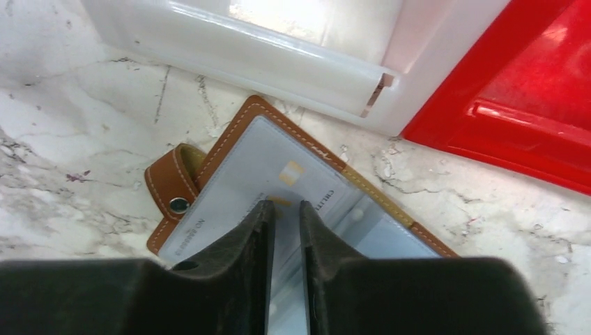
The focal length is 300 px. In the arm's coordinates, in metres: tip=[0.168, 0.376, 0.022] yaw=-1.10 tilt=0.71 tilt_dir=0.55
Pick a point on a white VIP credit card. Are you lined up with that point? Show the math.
White VIP credit card: at (270, 169)
Spot straight below the gripper: (287, 205)
Gap right in the picture: about -0.008 m
Gap up in the picture: about 0.019 m
Picture right, in the arm's axes = (cos(yaw), sin(yaw)) = (cos(-1.10), sin(-1.10)) = (0.454, -0.891)
Picture up, in the arm's axes = (-sin(yaw), cos(yaw)) = (0.891, 0.454)
Move = gap right * picture right + gap up * picture up = -0.008 * (0.454, -0.891) + 0.019 * (0.891, 0.454) = (0.013, 0.016) m
Goal = tip + move = (0.168, 0.376) + (0.013, 0.016) = (0.181, 0.392) m
Length of the move = sqrt(0.013^2 + 0.016^2) = 0.021 m
Lined up (within 0.02 m)? 0.021 >= 0.02, so no
